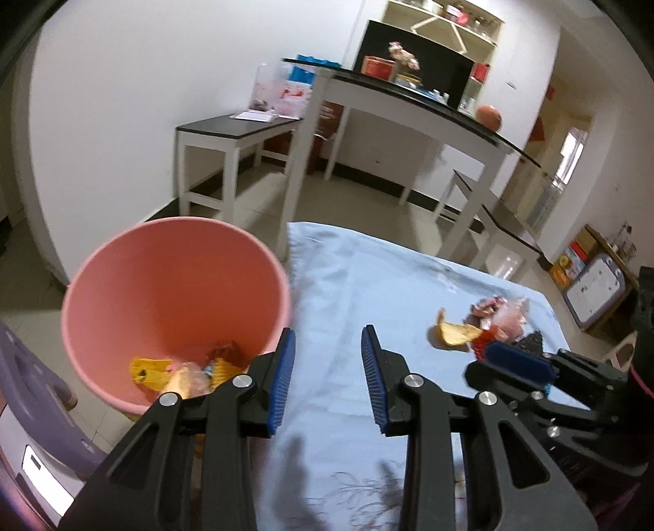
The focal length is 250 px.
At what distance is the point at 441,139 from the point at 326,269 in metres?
0.62

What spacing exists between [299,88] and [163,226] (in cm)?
167.9

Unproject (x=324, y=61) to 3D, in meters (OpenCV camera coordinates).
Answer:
(-0.021, -1.441, 1.310)

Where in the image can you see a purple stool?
(29, 388)

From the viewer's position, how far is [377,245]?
351 mm

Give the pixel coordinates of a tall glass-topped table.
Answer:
(407, 93)

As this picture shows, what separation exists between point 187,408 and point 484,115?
0.76 meters

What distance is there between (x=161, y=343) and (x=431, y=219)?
6.083 ft

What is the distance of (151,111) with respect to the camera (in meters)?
0.59

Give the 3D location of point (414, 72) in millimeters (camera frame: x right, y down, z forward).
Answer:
(514, -1166, 1086)

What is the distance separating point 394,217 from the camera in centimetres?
163.7

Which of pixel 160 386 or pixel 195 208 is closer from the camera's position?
pixel 160 386

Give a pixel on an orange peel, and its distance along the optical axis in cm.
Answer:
(454,333), 27.4 cm

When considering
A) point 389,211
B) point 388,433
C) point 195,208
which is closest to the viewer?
point 388,433

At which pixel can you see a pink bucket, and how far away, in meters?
[172,286], 0.281 meters

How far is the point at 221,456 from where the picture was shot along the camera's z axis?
0.151ft

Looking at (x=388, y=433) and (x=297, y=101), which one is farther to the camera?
(x=297, y=101)

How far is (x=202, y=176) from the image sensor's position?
45.26 inches

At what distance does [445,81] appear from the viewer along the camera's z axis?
3.604ft

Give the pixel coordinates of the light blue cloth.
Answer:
(368, 286)

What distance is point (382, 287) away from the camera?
30.7cm

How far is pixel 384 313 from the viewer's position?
0.28 metres
